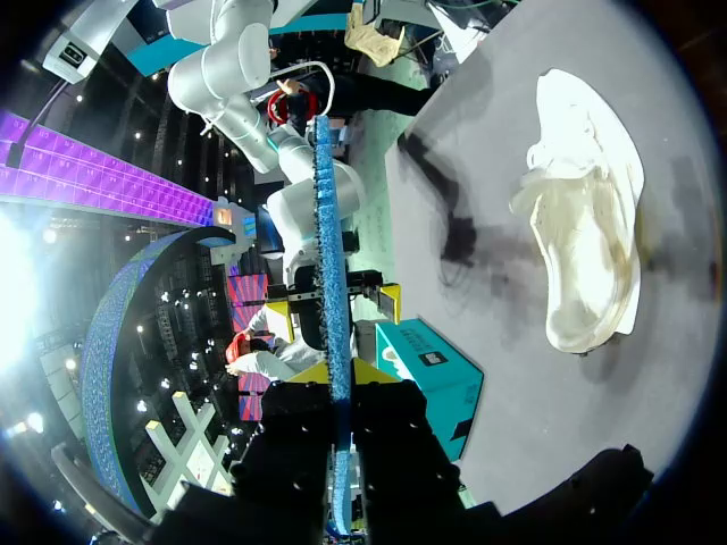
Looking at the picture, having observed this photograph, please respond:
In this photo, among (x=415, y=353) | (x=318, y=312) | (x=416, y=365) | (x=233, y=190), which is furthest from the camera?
(x=233, y=190)

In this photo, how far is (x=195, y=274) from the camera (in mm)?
4963

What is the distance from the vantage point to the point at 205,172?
4.956 m

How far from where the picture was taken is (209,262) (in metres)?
5.521

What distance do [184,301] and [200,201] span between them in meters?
2.351

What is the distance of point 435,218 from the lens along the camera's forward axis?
569mm

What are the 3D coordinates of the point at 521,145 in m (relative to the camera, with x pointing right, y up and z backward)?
(0.242, 0.183, -0.250)

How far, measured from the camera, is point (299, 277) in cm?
27.4

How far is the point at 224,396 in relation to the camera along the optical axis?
17.059 feet

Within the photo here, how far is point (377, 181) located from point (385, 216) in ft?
1.906

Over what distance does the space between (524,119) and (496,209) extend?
6.38 inches

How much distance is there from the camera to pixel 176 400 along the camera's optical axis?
3.386 metres

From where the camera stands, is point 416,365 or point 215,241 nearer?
point 416,365

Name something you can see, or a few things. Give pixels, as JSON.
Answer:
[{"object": "insole", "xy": [331, 285]}, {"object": "shoe", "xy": [585, 251]}]

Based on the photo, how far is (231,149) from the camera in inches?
227.15

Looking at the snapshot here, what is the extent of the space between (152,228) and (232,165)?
324.3cm

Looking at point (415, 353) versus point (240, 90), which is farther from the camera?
point (415, 353)

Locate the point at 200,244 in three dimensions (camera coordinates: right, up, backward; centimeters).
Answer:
(-387.7, 68.2, -511.7)
